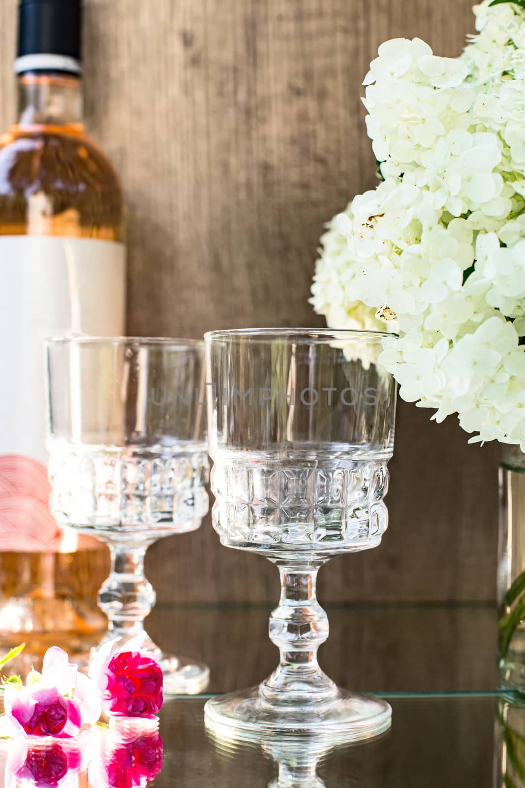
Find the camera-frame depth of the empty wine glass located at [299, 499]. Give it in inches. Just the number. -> 20.2
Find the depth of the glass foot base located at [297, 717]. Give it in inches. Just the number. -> 20.2
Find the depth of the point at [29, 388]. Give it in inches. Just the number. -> 25.0
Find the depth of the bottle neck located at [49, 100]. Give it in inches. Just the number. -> 26.4
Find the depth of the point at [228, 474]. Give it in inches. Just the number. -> 20.8
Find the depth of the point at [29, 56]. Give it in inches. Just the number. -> 25.9
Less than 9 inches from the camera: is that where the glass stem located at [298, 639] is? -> no
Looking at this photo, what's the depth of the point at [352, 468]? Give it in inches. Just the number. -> 20.5
